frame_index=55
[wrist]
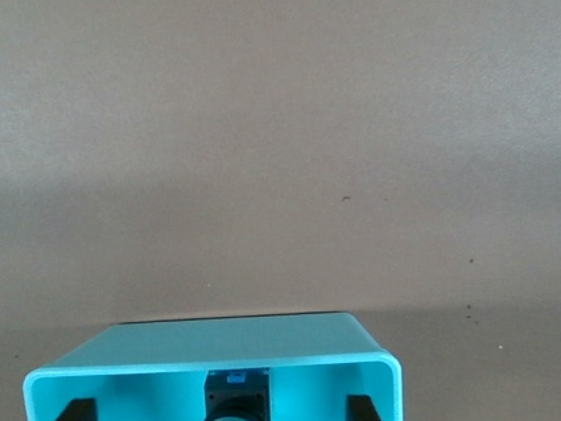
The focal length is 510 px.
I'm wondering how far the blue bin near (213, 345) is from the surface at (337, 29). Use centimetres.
15.4
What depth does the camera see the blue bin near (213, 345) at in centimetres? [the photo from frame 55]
21.3
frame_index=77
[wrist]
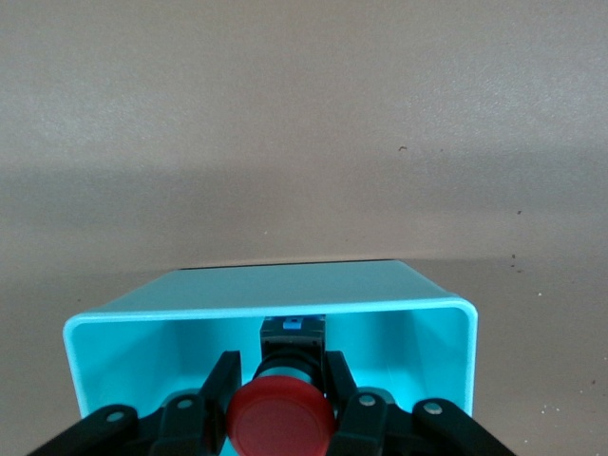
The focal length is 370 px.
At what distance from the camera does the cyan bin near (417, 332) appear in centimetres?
17.3
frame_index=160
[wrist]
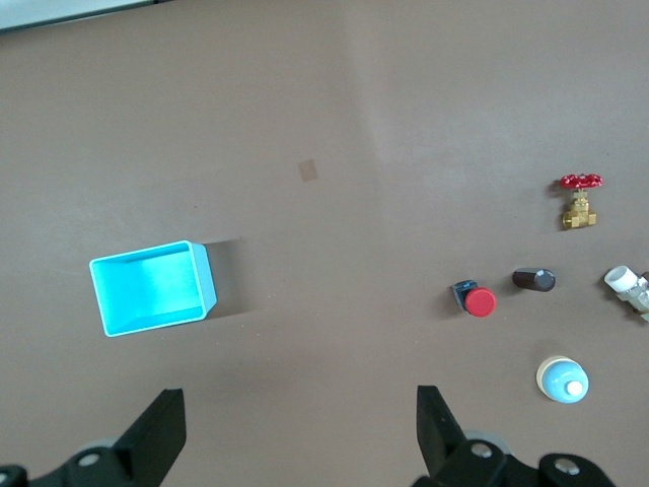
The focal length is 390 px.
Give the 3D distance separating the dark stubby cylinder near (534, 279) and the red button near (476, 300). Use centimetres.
8.8
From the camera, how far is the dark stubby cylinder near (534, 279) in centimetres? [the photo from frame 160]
51.3
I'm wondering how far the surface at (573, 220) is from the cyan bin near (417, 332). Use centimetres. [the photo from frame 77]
10.1
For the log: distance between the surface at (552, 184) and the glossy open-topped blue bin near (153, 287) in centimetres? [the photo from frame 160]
61.0
